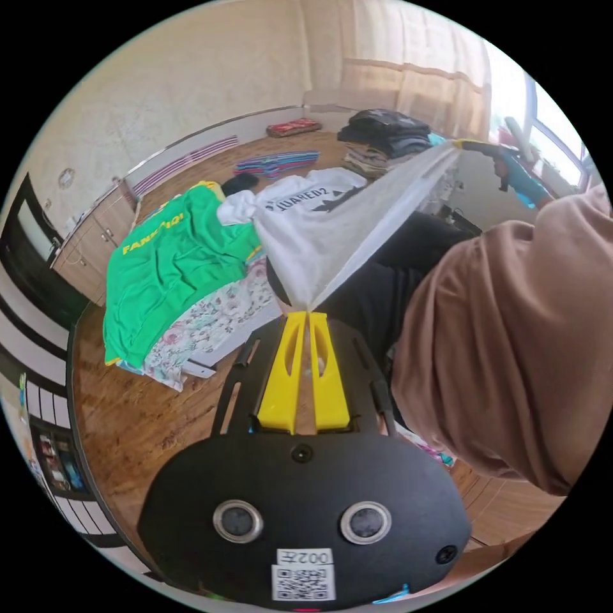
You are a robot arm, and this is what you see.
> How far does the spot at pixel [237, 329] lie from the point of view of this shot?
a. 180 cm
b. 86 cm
b
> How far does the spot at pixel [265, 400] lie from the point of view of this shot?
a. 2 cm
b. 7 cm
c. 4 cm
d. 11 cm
b
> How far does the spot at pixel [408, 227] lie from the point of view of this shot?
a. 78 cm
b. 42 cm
b
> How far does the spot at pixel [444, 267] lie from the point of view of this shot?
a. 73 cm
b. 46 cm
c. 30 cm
c
